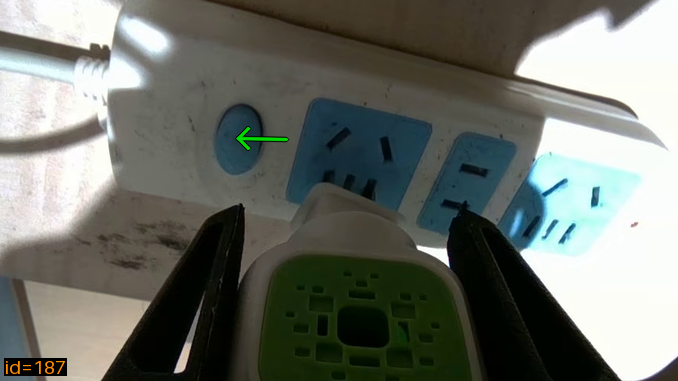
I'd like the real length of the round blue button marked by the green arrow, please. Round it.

approximately 0.02 m

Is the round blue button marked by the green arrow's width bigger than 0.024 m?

nope

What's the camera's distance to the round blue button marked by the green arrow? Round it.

approximately 0.14 m

